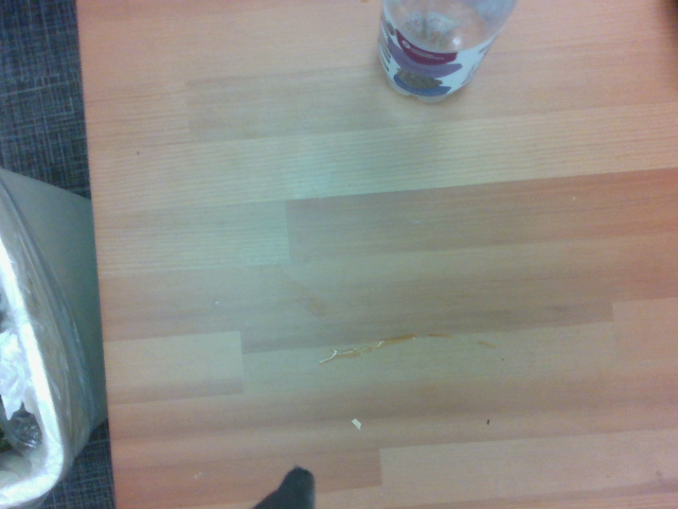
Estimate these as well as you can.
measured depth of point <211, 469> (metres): 0.421
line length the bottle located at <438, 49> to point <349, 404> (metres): 0.227
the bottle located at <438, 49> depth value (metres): 0.327
